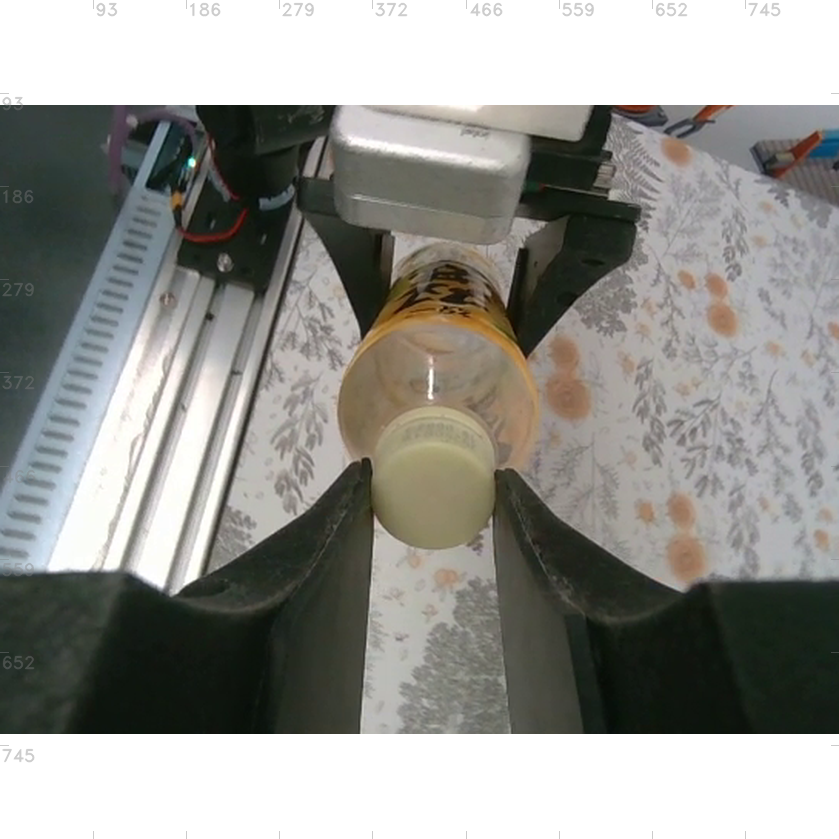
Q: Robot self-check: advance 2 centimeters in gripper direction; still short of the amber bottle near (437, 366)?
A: Yes.
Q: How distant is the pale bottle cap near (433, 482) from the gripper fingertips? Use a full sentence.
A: The pale bottle cap near (433, 482) is located 0.8 centimeters from the end effector's fingertips.
